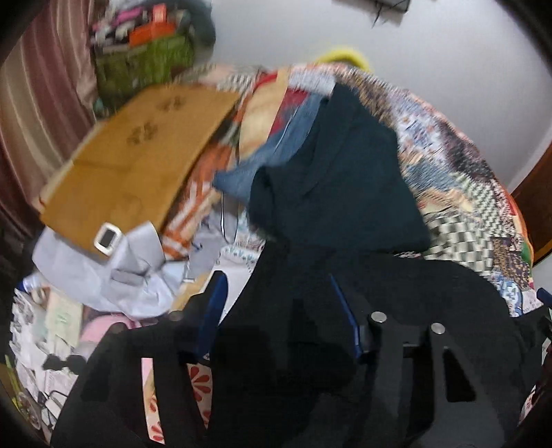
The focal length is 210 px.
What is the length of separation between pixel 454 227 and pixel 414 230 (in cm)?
7.2

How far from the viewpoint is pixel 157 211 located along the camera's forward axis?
278 mm

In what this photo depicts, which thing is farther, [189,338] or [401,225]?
[401,225]

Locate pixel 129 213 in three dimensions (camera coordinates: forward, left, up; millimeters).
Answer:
(267, 225, 13)

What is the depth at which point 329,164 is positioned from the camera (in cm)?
28.7

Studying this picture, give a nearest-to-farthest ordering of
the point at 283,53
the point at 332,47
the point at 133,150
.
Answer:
the point at 133,150 → the point at 332,47 → the point at 283,53

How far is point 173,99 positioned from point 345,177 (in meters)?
0.487

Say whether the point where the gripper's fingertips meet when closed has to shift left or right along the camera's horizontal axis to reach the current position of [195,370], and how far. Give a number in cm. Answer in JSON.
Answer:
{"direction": "left", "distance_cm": 7.7}

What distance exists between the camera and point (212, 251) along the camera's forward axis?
284 mm

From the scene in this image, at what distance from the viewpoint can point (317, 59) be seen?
3.347ft

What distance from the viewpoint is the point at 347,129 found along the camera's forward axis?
318 millimetres

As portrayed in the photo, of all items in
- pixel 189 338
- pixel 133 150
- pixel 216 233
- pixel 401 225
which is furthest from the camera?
pixel 133 150

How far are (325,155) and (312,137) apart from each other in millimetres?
42

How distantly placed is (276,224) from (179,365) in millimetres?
200

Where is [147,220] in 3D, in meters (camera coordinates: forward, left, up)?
(0.267, 0.187, 0.002)

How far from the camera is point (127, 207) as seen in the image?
0.272 metres

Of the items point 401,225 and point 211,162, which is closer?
point 401,225

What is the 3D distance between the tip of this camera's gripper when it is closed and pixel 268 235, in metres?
0.119

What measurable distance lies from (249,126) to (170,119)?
0.631 ft

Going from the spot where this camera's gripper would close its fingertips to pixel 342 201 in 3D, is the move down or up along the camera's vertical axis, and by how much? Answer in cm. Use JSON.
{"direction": "up", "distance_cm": 6.2}

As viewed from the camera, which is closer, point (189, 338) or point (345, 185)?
point (189, 338)

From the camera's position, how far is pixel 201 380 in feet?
0.486

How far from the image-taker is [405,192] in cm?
30.4

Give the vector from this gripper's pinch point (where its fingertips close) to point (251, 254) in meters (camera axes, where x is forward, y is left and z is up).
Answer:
(0.090, 0.027, 0.001)

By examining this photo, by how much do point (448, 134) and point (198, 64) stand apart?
1529mm

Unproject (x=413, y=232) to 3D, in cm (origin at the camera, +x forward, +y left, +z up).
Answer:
(24.5, -18.5, -1.4)

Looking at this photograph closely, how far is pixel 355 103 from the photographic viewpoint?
1.074ft
